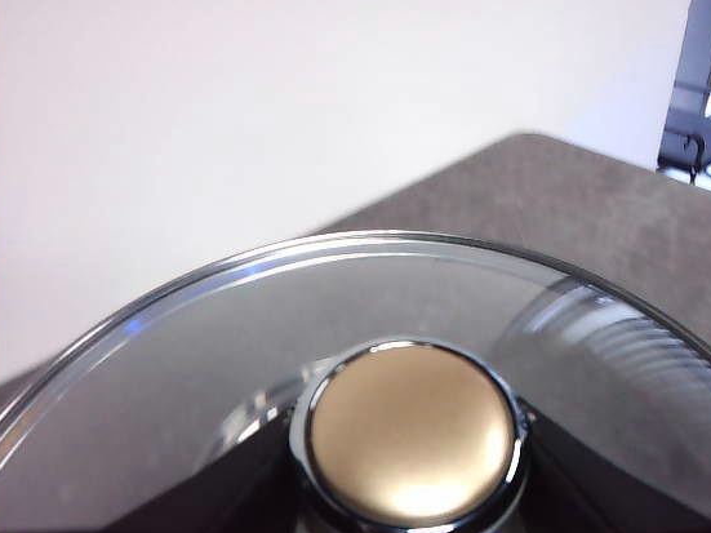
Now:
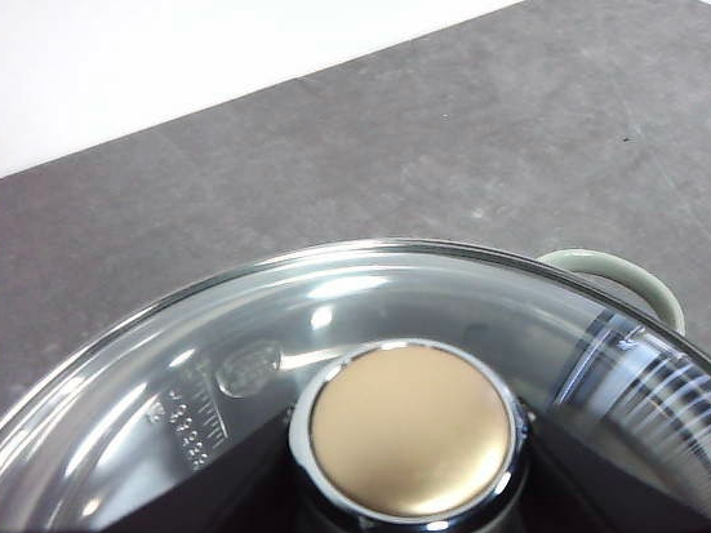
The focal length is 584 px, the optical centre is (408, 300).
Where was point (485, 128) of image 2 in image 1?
hidden
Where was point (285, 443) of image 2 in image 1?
on the gripper
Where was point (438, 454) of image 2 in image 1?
moved
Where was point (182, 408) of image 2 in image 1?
hidden
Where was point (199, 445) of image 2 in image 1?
hidden
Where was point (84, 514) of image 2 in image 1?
hidden
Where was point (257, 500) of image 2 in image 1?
on the gripper
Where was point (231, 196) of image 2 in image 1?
[265, 330]
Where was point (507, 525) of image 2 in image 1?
on the gripper
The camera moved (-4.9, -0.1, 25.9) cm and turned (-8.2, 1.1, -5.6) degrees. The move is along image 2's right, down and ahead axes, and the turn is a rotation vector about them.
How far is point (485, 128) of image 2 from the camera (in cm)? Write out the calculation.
Match in image 1: hidden, so can't triangulate
Depth by eye ≈ 56.0 cm
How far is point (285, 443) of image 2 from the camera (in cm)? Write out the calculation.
Match in image 1: it moves with the camera, so can't triangulate
Depth by eye ≈ 10.8 cm
